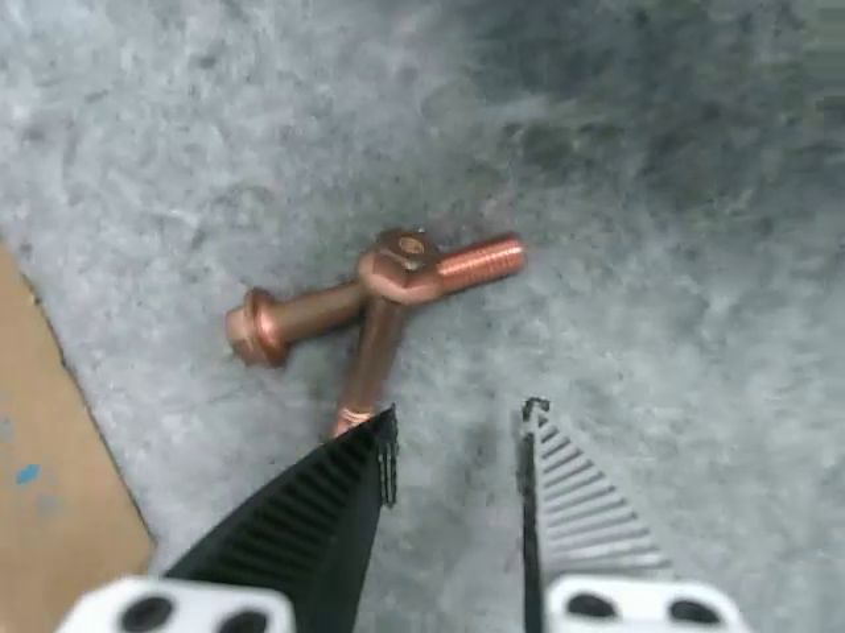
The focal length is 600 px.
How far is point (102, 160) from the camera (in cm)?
14.7
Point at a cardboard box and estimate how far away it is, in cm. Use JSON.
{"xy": [74, 534], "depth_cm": 16.2}
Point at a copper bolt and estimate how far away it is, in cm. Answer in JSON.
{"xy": [262, 329], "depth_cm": 14.5}
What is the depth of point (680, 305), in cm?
13.6
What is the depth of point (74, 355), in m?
0.173
